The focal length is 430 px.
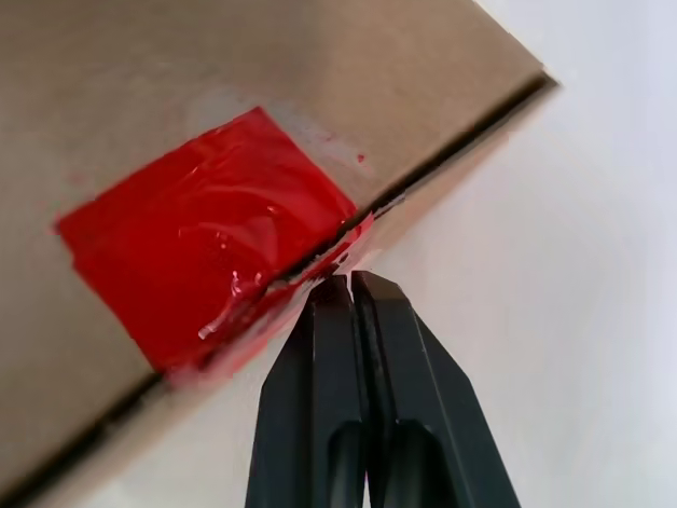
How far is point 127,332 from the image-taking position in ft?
0.208

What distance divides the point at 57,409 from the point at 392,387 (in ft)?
0.164

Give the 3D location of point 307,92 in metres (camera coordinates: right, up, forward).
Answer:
(-0.006, 0.034, 0.088)

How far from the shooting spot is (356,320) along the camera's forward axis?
7.0 cm

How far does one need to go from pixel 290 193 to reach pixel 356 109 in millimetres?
28

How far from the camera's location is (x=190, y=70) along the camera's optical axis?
8.6 centimetres

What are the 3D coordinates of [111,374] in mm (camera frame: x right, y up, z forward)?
(-34, -18, 64)

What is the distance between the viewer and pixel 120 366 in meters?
0.064

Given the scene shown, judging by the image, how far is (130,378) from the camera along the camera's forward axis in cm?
6.4

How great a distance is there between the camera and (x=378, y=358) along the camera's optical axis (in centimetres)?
6.6

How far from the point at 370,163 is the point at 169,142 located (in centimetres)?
3.7

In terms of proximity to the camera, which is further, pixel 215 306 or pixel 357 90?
pixel 357 90

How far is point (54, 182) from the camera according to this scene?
72mm

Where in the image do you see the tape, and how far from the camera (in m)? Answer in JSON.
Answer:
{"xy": [208, 232], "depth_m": 0.067}

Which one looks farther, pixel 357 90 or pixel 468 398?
pixel 357 90

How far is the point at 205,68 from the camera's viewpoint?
8.7cm

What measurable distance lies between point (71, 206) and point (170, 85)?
0.103 ft
